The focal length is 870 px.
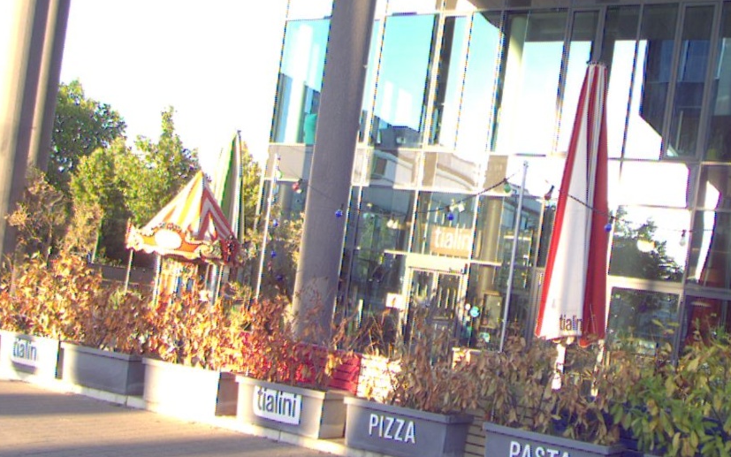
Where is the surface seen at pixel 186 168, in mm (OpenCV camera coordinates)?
(-6407, -2019, 31841)

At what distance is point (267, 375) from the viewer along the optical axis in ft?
28.1

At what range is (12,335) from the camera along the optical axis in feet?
32.8

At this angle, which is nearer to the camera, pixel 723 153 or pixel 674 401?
pixel 674 401

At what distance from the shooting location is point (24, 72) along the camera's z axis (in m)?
11.9

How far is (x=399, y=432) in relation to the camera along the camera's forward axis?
7142 mm

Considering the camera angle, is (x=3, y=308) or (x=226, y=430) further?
(x=3, y=308)

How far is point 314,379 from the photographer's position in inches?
320

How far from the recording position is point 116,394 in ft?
29.7

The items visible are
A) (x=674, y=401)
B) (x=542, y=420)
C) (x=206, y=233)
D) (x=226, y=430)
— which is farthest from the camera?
(x=206, y=233)

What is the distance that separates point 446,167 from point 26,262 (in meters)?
8.22

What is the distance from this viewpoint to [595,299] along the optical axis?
408 inches

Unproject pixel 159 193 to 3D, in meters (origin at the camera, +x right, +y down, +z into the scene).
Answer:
(-7.11, -1.12, 30.81)

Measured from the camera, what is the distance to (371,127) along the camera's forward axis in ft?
60.3

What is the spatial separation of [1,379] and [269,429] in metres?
3.83

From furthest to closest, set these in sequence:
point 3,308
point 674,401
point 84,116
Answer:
point 84,116 → point 3,308 → point 674,401

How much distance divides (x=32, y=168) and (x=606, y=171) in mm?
7892

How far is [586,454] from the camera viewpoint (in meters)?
6.31

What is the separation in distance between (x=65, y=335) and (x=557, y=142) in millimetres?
9888

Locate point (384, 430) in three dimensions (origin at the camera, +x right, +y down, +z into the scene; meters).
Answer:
(0.16, 1.64, 7.25)

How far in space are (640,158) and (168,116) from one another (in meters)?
21.0

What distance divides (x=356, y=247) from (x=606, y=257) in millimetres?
8191

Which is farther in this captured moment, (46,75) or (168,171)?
(168,171)
